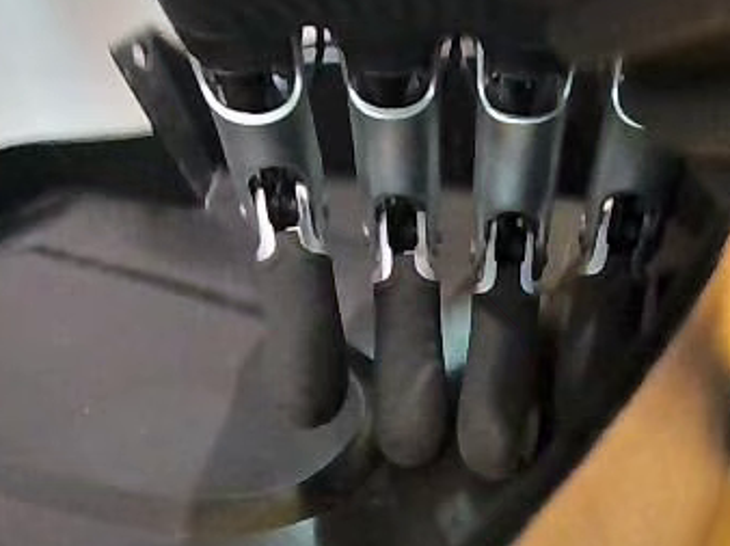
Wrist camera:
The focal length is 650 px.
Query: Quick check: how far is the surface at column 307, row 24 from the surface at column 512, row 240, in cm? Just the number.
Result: 5.2
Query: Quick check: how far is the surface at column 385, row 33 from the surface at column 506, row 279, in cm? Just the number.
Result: 4.7
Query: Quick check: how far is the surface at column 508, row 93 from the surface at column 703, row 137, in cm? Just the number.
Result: 4.3
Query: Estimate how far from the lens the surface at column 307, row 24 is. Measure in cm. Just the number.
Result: 8.6
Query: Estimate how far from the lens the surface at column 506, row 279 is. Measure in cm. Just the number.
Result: 11.3
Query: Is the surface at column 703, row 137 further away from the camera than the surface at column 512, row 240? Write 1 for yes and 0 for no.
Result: 0
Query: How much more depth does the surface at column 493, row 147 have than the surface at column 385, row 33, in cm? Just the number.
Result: 2.7
